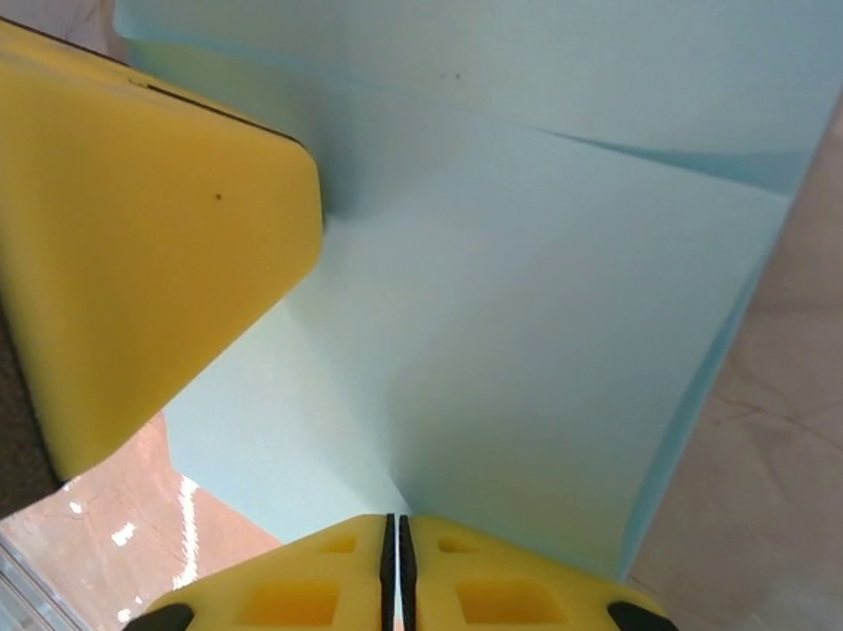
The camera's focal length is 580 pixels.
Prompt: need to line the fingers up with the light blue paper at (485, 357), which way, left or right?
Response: Right, no doubt.

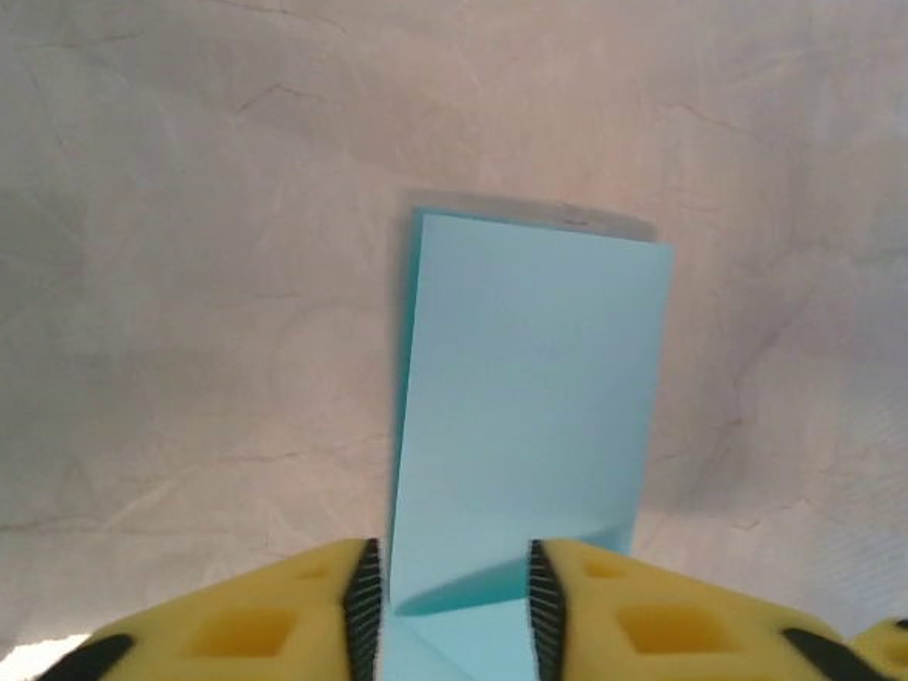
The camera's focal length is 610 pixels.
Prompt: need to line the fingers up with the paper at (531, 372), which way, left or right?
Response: Right, no doubt.

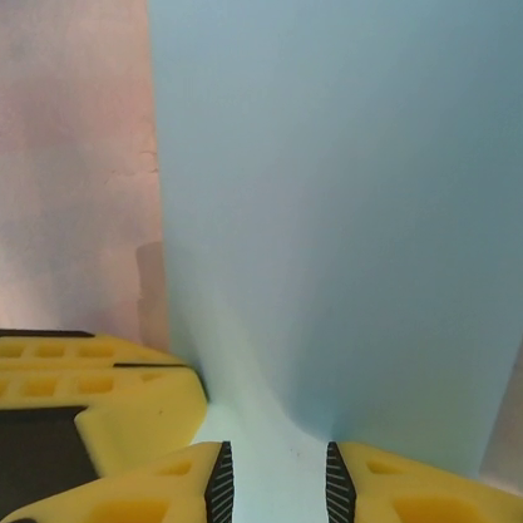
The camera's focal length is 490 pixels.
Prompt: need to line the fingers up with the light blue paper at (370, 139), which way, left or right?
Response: Right, no doubt.

